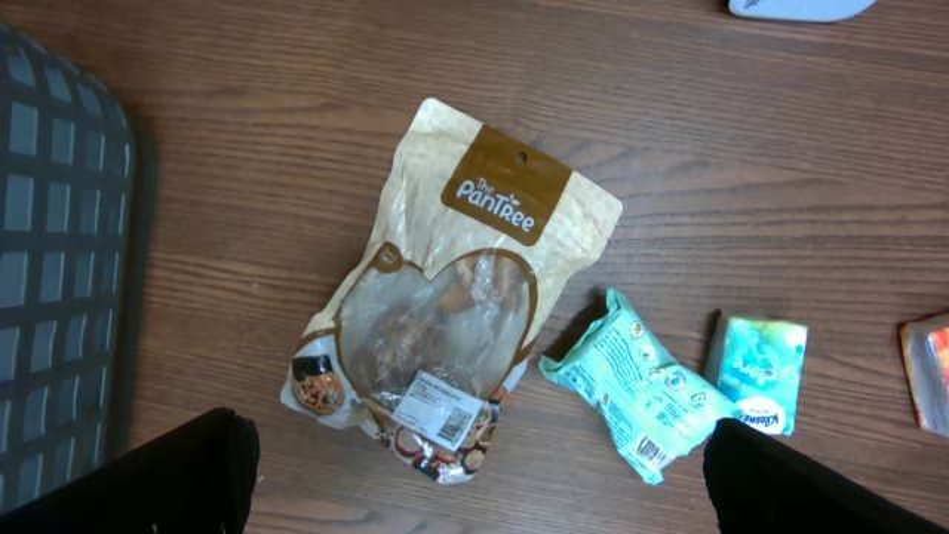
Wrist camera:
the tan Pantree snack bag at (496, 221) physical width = 5 in
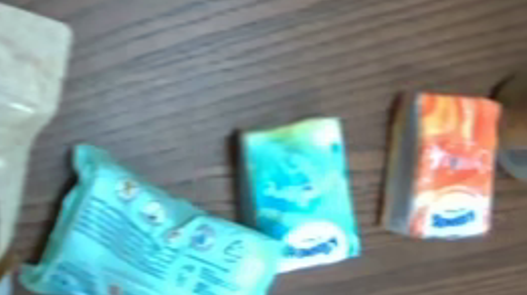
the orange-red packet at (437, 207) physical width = 2 in
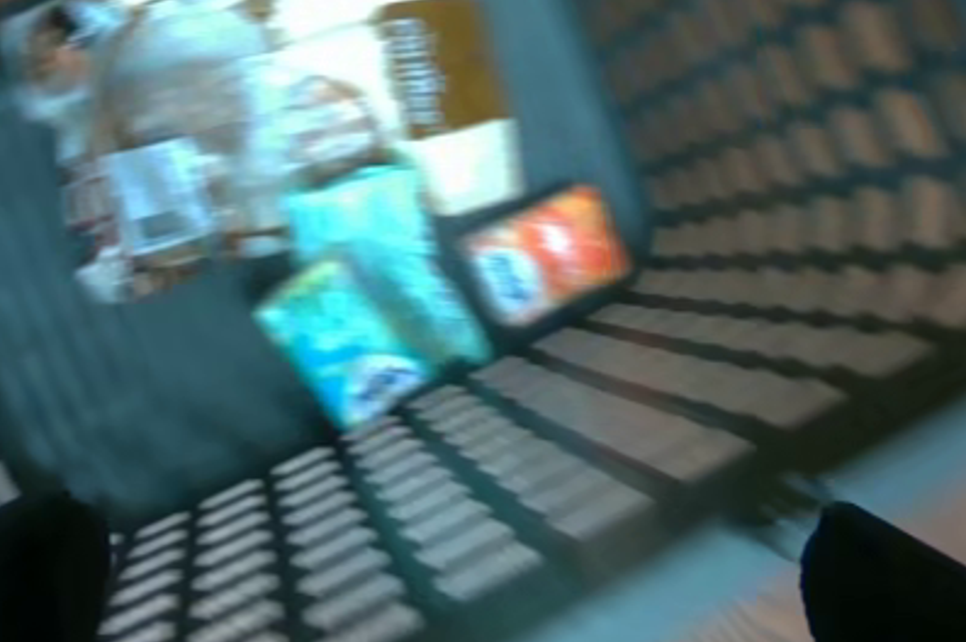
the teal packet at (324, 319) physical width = 2 in
